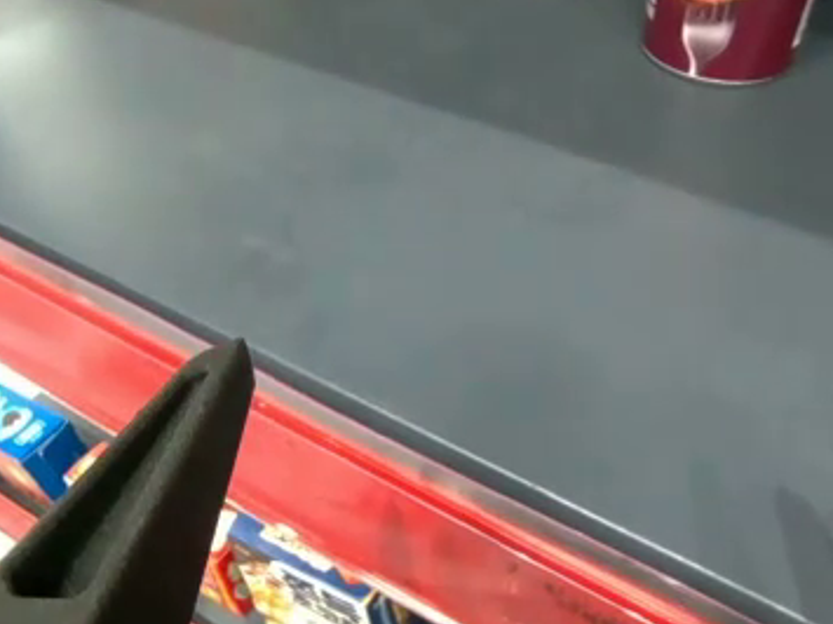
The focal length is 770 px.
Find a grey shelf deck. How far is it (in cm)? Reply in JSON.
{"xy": [564, 252], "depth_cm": 23.9}
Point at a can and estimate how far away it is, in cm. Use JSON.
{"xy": [726, 15], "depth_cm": 30.4}
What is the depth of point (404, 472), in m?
0.186
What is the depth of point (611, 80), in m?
0.313
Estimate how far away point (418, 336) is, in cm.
21.4
